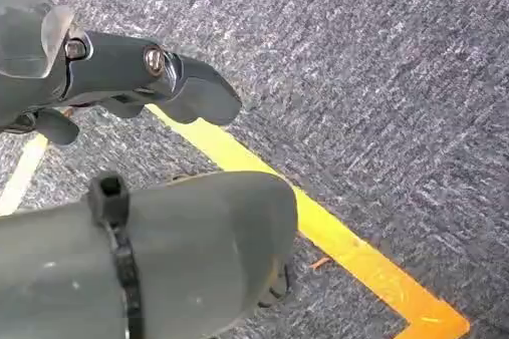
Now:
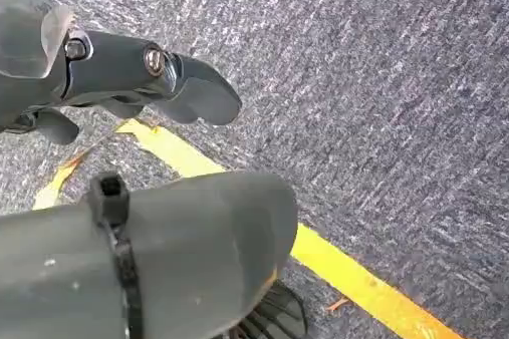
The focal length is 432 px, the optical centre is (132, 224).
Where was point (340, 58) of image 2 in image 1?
[342, 16]
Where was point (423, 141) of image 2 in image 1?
[415, 104]
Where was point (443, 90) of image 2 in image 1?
[440, 53]
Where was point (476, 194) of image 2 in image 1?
[461, 158]
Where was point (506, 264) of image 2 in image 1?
[483, 227]
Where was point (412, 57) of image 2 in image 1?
[413, 18]
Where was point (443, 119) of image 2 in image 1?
[437, 83]
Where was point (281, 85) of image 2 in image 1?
[280, 42]
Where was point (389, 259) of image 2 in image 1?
[372, 220]
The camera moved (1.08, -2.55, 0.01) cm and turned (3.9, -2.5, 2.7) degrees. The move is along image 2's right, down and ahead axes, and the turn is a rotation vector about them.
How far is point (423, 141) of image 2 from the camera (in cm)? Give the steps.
Match in image 1: (415, 104)
Lens distortion: small
Without the rotation = (415, 104) rotated by (-3.9, 2.5, -2.7) degrees = (432, 118)
Parallax in y = 118 - 141 = -23 px
Pixels from centre = 118 - 224 = -106 px
Depth = (focal length × move down - pixels from centre × move ahead) / parallax = (432 × (-2.55) - (-106) × 0.01) / (-23) = (-1101.6 - (-1.06)) / (-23) = -1100.54 / (-23) = 47.8 cm
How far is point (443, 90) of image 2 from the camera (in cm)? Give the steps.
Match in image 1: (440, 53)
Lens distortion: too large to triangulate
Depth by eye ≈ 45.7 cm
